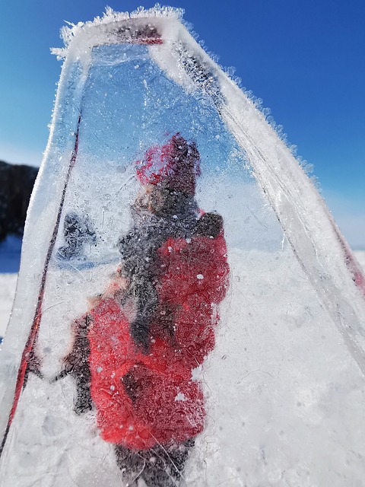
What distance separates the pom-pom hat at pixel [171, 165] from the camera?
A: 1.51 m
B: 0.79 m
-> A: 1.51 m
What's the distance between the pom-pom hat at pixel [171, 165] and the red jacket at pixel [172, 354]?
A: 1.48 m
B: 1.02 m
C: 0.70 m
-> C: 0.70 m
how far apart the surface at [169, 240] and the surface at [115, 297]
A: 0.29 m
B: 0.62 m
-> A: 0.29 m
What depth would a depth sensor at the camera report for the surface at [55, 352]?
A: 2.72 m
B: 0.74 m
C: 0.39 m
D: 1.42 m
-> D: 1.42 m
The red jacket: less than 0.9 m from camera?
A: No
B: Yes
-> A: No
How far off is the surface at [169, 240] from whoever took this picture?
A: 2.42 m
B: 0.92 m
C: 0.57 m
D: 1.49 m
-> D: 1.49 m
